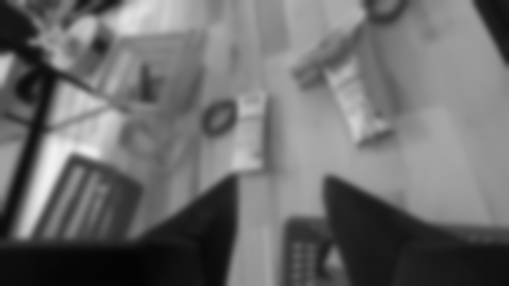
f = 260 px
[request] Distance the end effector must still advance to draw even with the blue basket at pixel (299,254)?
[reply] ~6.2 cm
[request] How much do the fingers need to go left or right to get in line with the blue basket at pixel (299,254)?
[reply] Right by 2.3 cm
